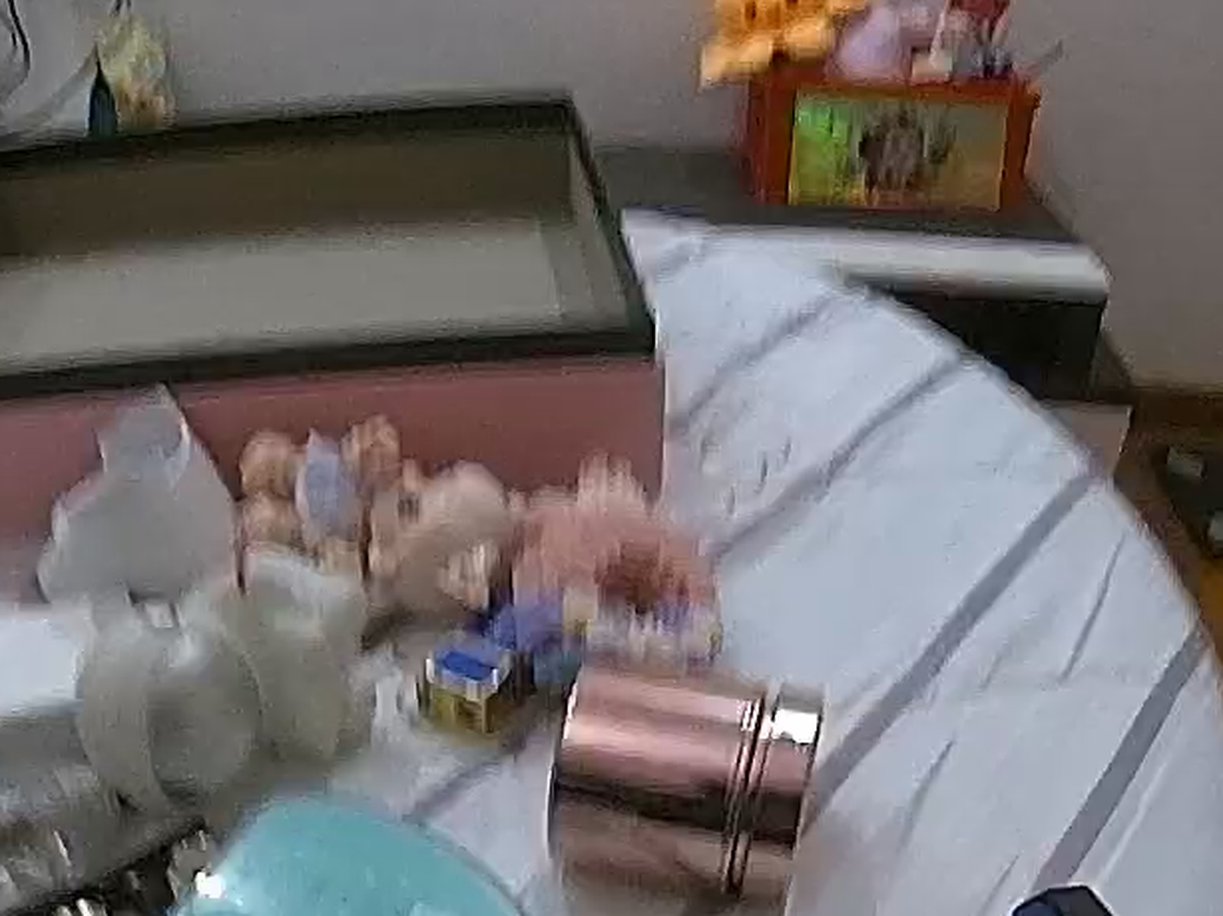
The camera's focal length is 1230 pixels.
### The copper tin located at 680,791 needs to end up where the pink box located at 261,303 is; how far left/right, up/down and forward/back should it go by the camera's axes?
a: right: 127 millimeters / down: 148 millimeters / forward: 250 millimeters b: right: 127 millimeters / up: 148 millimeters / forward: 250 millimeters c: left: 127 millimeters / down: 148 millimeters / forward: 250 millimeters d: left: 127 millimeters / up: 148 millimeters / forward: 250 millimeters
d

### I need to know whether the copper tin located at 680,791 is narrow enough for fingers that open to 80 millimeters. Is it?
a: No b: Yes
b

